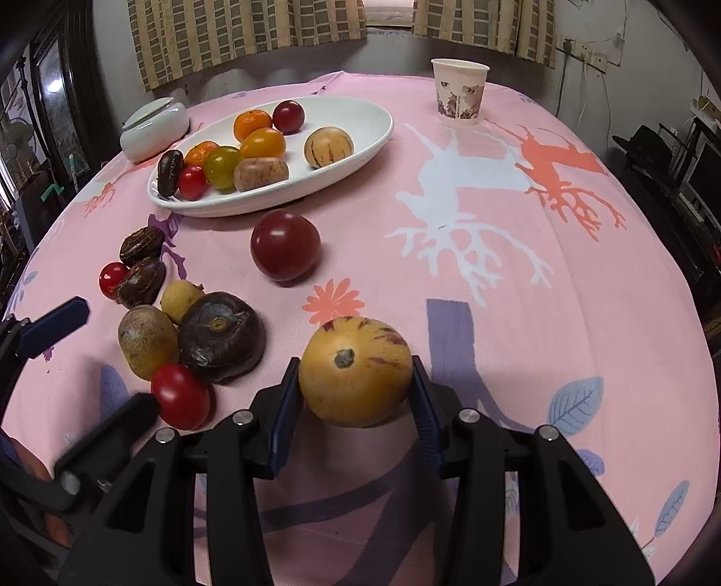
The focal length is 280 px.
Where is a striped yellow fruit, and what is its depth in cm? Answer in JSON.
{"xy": [356, 365], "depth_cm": 9.6}
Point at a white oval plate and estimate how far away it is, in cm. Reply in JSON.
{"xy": [369, 123], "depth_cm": 25.2}
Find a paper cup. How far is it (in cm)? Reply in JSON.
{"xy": [459, 80], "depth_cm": 23.1}
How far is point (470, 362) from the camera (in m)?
0.123
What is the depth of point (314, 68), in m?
0.735
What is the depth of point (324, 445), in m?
0.107
